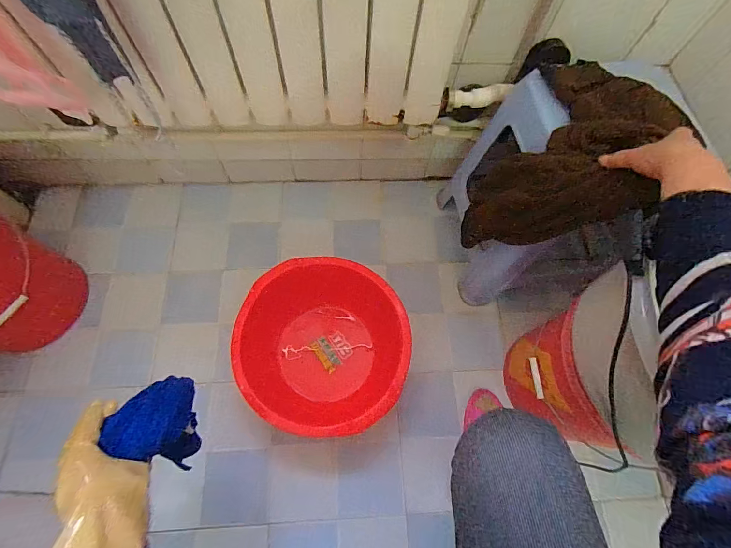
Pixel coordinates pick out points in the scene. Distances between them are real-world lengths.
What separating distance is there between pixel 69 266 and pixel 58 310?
11.6 cm

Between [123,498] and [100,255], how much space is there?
90.6 cm

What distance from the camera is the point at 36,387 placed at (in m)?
0.887

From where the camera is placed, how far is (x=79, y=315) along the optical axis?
947 millimetres

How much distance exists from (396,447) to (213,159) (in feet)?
3.034

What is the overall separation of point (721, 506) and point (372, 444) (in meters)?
0.752

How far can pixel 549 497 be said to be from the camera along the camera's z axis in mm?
379

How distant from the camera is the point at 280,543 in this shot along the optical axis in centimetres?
76.7

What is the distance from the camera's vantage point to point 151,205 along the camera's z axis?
110.9 cm

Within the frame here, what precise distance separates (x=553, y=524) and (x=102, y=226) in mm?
1282

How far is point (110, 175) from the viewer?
3.493 feet

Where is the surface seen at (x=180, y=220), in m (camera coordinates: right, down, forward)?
(-0.542, -0.156, 1.036)

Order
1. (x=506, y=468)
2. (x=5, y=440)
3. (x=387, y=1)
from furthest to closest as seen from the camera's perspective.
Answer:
(x=5, y=440)
(x=387, y=1)
(x=506, y=468)

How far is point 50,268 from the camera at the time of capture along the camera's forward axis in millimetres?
854

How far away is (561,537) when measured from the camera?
0.365 m

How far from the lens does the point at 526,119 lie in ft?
2.178

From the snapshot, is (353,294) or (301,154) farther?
(301,154)

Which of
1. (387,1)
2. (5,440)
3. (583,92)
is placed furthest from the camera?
(5,440)

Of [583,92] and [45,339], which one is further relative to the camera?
[45,339]

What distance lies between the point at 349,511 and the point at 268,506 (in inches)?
7.23

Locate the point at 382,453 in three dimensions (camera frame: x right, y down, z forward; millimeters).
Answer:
(39, 422, 833)

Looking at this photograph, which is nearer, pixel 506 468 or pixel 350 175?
pixel 506 468

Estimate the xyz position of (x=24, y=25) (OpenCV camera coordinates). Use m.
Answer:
(-0.532, -0.387, 0.553)
